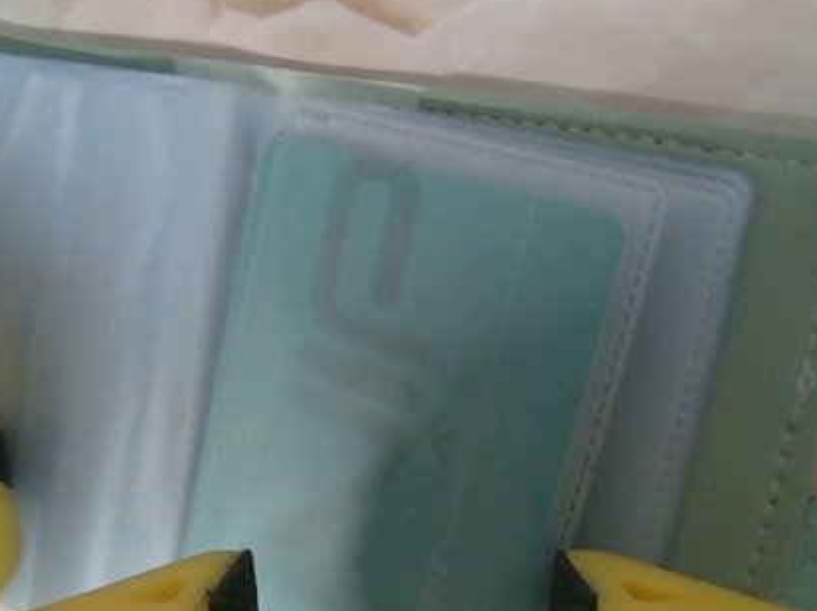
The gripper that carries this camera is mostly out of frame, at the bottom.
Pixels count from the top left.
<question>How far are the tips of the gripper jaws from the matt sage-green bifold card holder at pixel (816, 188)?
A. 112 millimeters
B. 69 millimeters
C. 293 millimeters
D. 181 millimeters</question>
<answer>B. 69 millimeters</answer>
<question>How far are the tips of the gripper jaws from the teal credit card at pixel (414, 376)?</question>
<answer>26 millimeters</answer>
